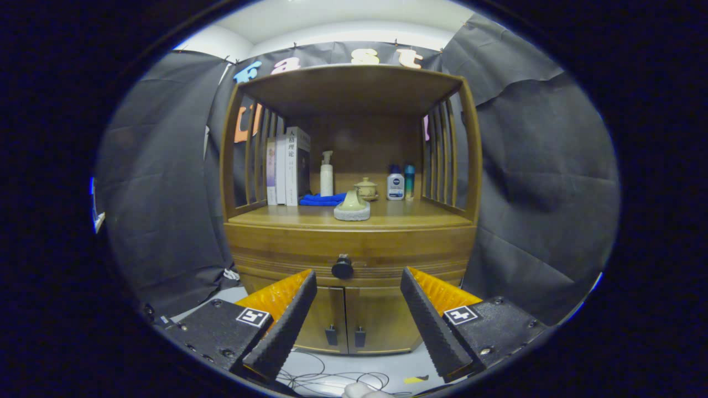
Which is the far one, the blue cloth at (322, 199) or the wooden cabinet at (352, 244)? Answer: The blue cloth.
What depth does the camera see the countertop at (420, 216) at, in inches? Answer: 15.1 in.
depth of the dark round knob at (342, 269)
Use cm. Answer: 28.1 cm.
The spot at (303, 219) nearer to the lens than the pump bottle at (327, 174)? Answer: Yep.
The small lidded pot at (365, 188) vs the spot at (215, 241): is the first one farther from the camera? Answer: Nope.
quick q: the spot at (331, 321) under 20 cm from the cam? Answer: Nope.
